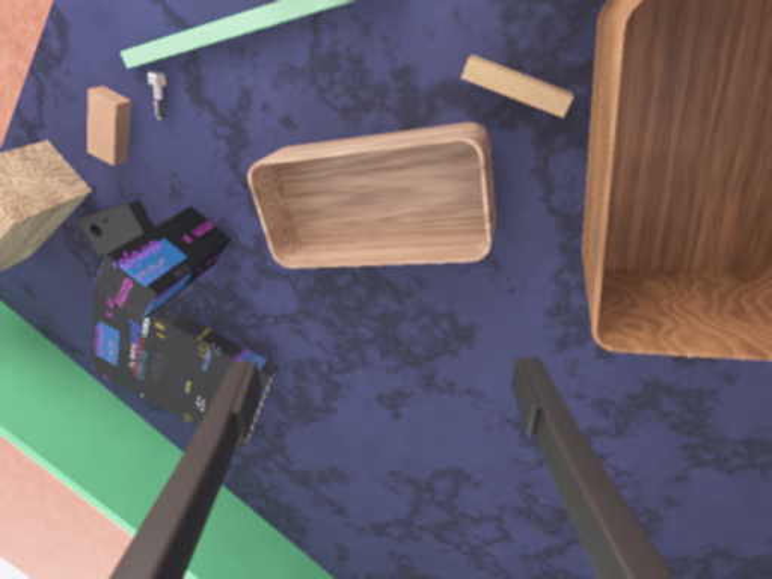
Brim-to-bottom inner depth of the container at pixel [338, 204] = 1.6 inches
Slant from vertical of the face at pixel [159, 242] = 0°
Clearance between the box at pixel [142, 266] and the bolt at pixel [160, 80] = 3.1 inches
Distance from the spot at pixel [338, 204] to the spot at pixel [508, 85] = 6.3 inches
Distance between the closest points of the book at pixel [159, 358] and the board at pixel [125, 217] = 1.4 inches
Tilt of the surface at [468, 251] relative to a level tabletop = 89°
